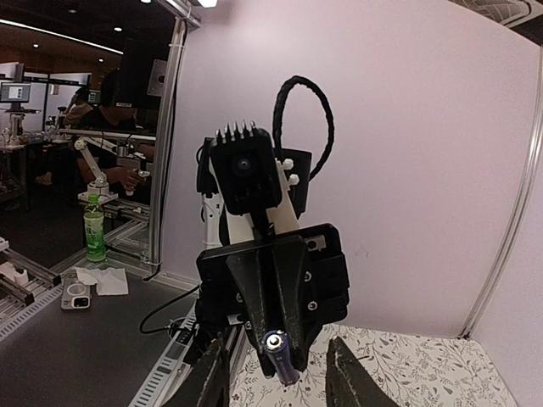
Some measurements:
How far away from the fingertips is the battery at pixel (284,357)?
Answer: 1.8cm
